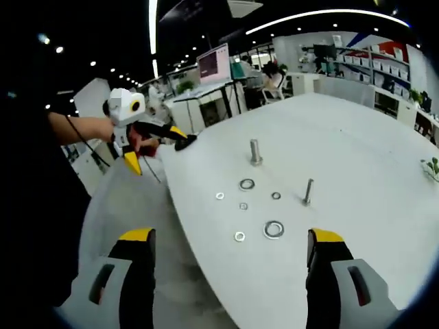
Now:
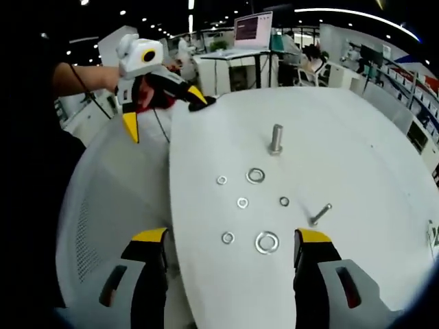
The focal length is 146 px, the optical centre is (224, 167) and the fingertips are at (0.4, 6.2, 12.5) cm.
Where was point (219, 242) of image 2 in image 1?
[232, 241]
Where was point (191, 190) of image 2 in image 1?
[195, 210]
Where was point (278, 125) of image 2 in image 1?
[253, 139]
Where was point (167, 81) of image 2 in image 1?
[152, 125]
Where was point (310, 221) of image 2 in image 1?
[303, 202]
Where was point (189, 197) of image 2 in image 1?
[195, 215]
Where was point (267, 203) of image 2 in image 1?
[263, 201]
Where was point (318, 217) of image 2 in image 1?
[307, 195]
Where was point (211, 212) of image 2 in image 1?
[218, 221]
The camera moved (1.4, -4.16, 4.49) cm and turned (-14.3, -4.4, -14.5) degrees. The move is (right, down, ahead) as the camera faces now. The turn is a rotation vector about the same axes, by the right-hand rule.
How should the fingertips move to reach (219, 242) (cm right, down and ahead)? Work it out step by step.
Match in image 1: (232, 241)
Lens distortion: small
Corrected for the turn = (232, 241) rotated by (14.3, 4.4, 14.5) degrees = (229, 201)
Disparity in y = 201 - 242 = -41 px
Pixels from centre = 201 - 167 = 34 px
Depth = (focal length * move down - pixels from centre * move ahead) / disparity = (146 * (-4.16) - 34 * 4.49) / (-41) = (-607.36 - 152.66) / (-41) = -760.02 / (-41) = 18.5 cm
Right of the camera ≈ -0.7 cm
Down from the camera ≈ 10.4 cm
Offset = (right, down, depth) - fingertips = (-0.7, 10.4, 18.5) - (0.4, 6.2, 12.5) = (-1.1, 4.2, 6.0) cm
Between the fingers? no
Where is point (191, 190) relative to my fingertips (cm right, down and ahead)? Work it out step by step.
Match in image 1: (195, 210)
Lens distortion: small
Corrected for the turn = (195, 210) rotated by (14.3, 4.4, 14.5) degrees = (202, 166)
Disparity in y = 166 - 190 = -24 px
Pixels from centre = 166 - 167 = -1 px
Depth = (focal length * move down - pixels from centre * move ahead) / disparity = (146 * (-4.16) - (-1) * 4.49) / (-24) = (-607.36 - (-4.49)) / (-24) = -602.87 / (-24) = 25.1 cm
Right of the camera = (x - centre x) * depth / focal length = (191 - 224) * 25.1 / 146 = -5.7 cm
Down from the camera = (y - centre y) * depth / focal length = (190 - 167) * 25.1 / 146 = 4.0 cm
Offset = (right, down, depth) - fingertips = (-5.7, 4.0, 25.1) - (0.4, 6.2, 12.5) = (-6.1, -2.2, 12.6) cm
Between the fingers? no
